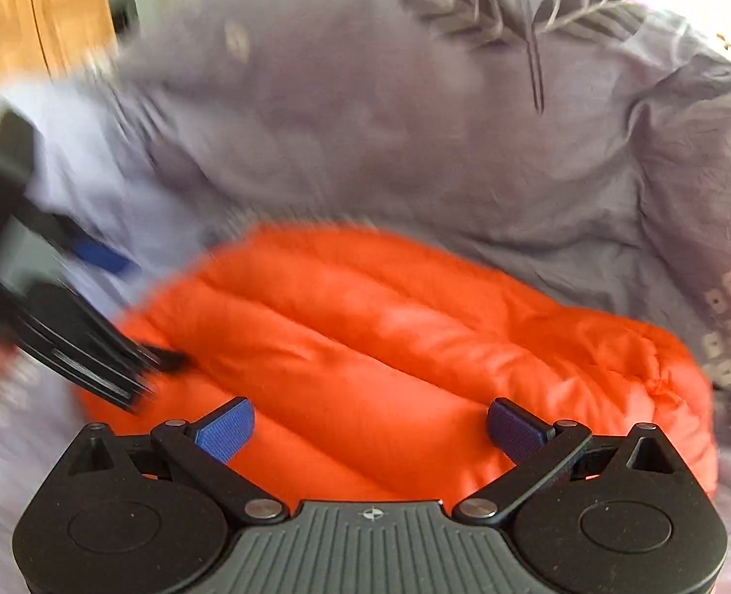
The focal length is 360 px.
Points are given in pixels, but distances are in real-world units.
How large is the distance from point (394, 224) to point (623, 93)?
0.230m

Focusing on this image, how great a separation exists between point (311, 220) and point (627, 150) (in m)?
0.287

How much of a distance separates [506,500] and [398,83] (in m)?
0.275

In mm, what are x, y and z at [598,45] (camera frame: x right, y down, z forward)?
(168, -187, 180)

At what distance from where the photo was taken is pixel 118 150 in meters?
0.320

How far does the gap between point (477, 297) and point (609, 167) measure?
0.167 m

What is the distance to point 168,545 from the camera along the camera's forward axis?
0.134 feet

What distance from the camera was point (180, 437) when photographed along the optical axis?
7.7 cm

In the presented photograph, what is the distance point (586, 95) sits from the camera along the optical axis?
0.209 meters

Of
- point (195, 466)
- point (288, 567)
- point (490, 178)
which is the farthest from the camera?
point (490, 178)

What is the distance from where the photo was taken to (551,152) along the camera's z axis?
249 millimetres

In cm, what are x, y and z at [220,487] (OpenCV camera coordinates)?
(-2.8, 3.6, 6.0)

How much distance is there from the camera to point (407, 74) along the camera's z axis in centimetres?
24.1

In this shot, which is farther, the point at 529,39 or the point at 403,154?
the point at 403,154

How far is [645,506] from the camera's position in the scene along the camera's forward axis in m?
0.044

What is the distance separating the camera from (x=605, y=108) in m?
0.210

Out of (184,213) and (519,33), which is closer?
(519,33)
